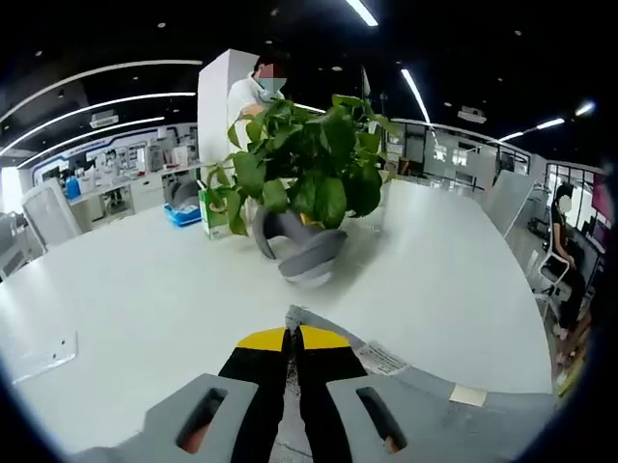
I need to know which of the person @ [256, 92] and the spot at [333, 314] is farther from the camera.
The person @ [256, 92]
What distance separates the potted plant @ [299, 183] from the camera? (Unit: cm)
Approx. 31.8 centimetres
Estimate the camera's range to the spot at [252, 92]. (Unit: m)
Approx. 0.987 metres
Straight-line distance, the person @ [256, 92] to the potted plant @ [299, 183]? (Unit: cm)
Approx. 108.0 centimetres
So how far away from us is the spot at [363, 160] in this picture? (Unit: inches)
Approx. 14.3 inches
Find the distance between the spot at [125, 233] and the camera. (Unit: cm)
Approx. 44.9 centimetres
